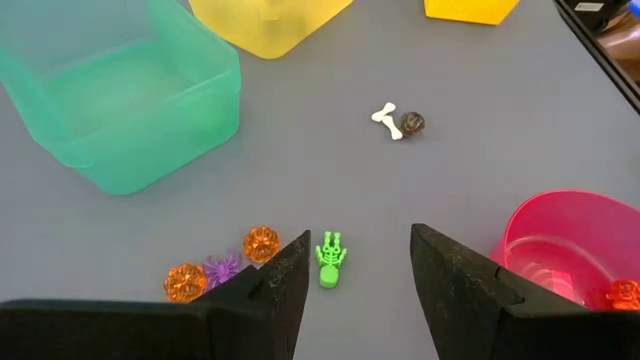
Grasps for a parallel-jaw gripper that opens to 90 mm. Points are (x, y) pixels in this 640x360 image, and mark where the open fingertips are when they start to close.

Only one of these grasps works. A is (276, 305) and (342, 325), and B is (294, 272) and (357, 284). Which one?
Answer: B

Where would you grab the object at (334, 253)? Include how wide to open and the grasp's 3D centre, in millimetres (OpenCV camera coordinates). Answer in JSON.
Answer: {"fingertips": [[299, 250], [358, 271]], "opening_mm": 40, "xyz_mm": [4, 50, 209]}

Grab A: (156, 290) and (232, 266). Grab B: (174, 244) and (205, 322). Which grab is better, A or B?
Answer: B

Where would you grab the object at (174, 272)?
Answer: [[183, 247], [208, 312]]

